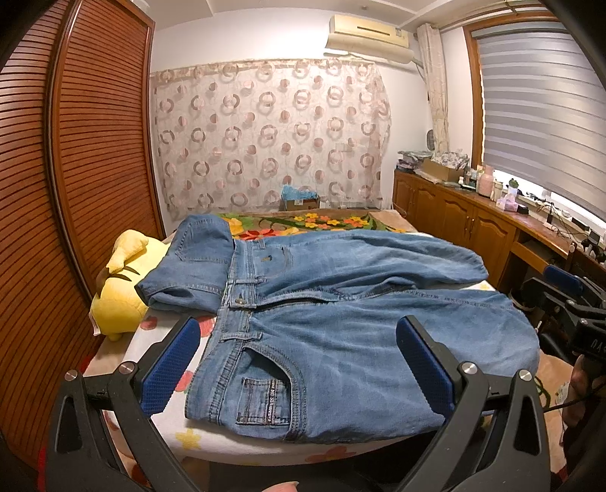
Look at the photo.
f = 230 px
Checking: how far is the spot at pixel (332, 81) from my camera right now? Report lengths in cm. Number only.
Answer:
162.3
what is distance between the bed @ (140, 346) and the spot at pixel (267, 400)
Report lengths in cm. Number only.
Answer:
19.7
Can you tell how far the bed @ (140, 346) is from the camera? Report lengths in cm. Number only.
Answer:
25.2
